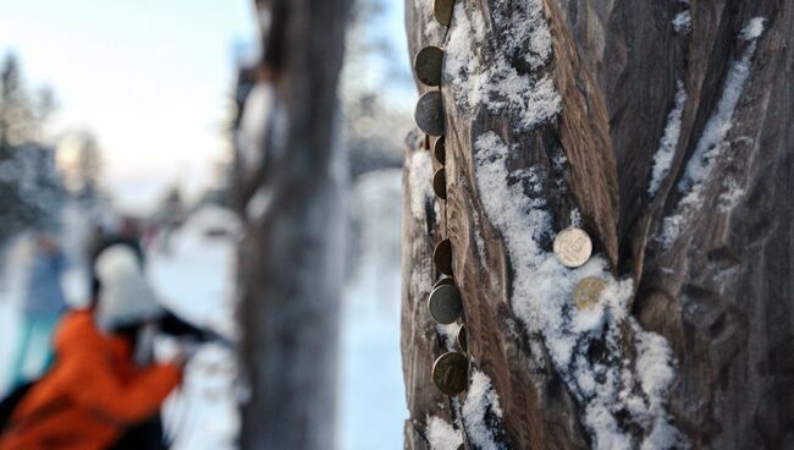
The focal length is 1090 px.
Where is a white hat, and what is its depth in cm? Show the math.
Pixel: (122, 290)
Opposite edges: (112, 246), (131, 324)
Span in pixels = √((131 - 112)² + (324 - 246)²) = 80 px
Real span ≈ 26.0 cm
Depth = focal length × real span / span in pixels = 1090 × 26.0 / 80 = 354.2 cm
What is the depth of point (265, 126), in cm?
431.4
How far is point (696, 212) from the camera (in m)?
1.528
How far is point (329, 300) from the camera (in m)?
4.421
